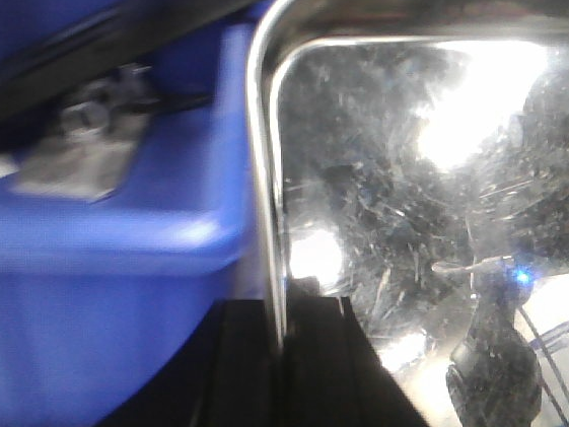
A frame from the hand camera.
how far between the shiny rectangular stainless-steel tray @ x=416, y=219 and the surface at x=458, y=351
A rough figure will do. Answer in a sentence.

The distance of the shiny rectangular stainless-steel tray @ x=416, y=219 from the surface at x=458, y=351 is about 4 centimeters.

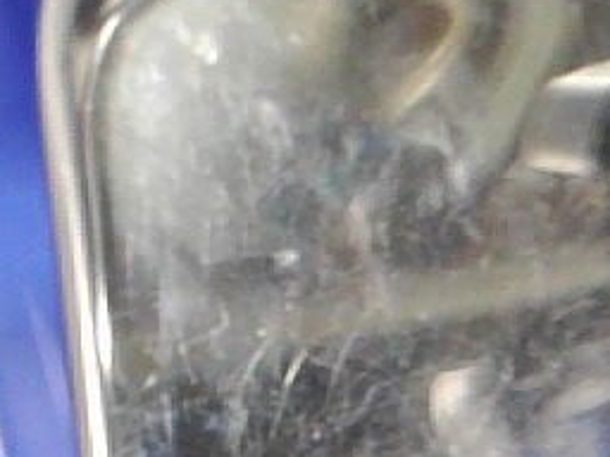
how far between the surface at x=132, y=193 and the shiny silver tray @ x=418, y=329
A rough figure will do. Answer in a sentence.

The distance of the surface at x=132, y=193 from the shiny silver tray @ x=418, y=329 is about 4 centimeters.

